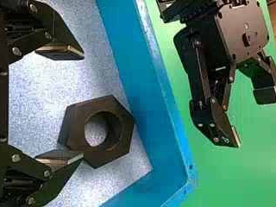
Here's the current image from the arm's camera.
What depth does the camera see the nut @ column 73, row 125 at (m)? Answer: About 0.234 m.
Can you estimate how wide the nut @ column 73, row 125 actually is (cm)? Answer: About 10.2 cm.
